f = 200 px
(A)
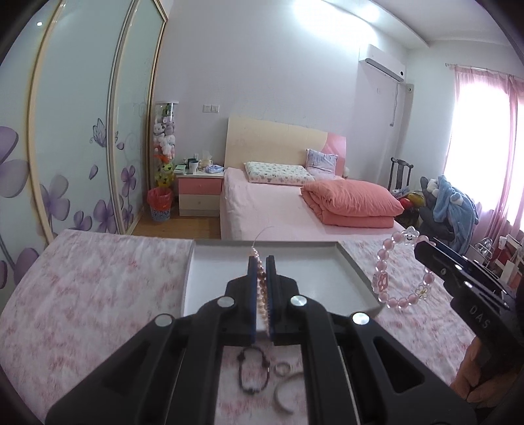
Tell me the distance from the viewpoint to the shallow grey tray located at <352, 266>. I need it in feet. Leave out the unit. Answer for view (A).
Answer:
1.3
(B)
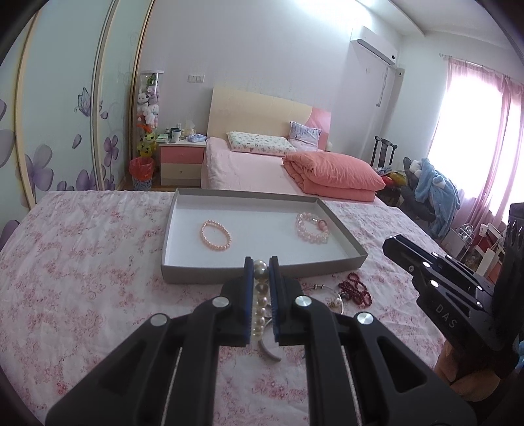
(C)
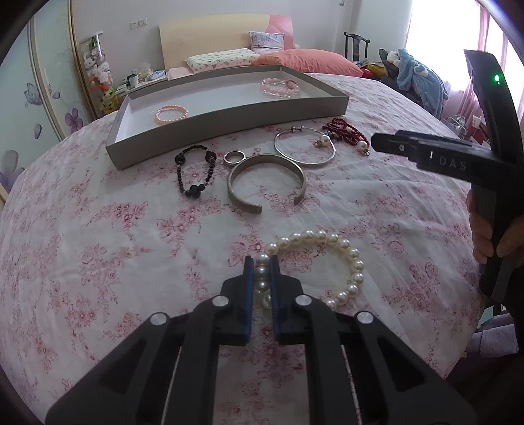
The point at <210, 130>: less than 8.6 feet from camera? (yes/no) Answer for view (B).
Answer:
yes
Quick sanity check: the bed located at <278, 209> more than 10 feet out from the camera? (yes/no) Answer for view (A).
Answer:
no
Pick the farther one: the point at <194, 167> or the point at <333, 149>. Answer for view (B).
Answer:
point at <333, 149>
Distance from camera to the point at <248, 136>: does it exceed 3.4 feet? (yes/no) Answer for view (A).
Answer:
yes
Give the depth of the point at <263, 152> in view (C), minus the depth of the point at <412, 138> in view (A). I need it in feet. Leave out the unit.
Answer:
-6.8
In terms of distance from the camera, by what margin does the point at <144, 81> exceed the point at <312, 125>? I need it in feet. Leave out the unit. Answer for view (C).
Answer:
3.5
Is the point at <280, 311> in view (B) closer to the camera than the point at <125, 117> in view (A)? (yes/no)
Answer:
yes
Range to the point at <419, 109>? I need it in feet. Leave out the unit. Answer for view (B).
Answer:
6.4
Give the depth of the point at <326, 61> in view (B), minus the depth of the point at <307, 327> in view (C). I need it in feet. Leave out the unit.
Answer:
6.0
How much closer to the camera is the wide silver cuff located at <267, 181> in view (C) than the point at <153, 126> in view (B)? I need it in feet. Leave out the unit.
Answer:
5.0
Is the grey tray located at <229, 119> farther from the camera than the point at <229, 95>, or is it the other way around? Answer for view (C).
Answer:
point at <229, 95>
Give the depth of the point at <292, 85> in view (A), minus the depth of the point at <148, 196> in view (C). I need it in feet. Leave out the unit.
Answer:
5.9
